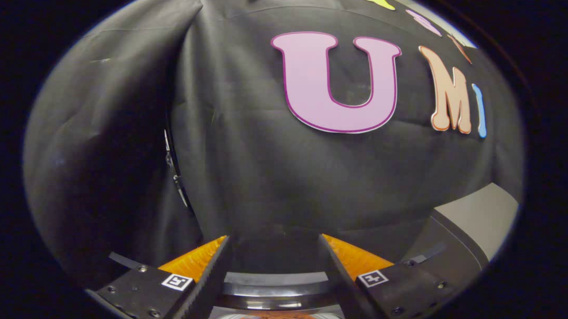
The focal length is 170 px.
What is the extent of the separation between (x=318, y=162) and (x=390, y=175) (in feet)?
0.559

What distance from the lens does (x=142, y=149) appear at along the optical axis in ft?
0.802

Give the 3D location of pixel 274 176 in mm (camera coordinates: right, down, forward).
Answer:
(-19, 38, 333)

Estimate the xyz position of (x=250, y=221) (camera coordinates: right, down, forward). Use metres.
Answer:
(-0.075, 0.162, 0.359)

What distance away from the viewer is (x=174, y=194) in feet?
1.057

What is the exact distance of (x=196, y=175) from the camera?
0.323m

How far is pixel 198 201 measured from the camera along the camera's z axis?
13.35 inches

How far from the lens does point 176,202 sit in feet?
1.071

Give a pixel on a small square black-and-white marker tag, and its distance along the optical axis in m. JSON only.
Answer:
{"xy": [177, 282], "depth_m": 0.052}

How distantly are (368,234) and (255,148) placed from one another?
358mm

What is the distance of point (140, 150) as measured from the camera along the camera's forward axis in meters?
0.237

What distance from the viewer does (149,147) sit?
10.34 inches

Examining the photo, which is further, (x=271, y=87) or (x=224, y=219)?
(x=224, y=219)

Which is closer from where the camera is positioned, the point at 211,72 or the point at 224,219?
the point at 211,72

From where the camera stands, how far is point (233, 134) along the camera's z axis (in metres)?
0.310

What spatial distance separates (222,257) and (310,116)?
28.0cm

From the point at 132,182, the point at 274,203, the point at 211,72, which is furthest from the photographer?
the point at 274,203

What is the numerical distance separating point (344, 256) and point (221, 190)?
297 mm
